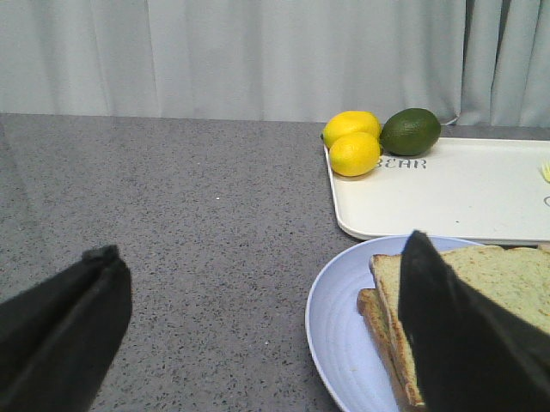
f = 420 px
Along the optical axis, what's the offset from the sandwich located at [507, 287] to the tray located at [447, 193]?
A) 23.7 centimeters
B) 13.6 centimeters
A
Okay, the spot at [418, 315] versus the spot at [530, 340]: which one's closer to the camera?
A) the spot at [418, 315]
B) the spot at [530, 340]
B
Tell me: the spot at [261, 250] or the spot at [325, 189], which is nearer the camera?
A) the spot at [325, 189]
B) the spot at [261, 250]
B
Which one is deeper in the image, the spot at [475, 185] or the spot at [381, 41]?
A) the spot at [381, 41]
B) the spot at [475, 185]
A
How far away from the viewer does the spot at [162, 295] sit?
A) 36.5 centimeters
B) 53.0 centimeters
A
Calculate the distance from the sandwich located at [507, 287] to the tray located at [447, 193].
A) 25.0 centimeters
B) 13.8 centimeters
A
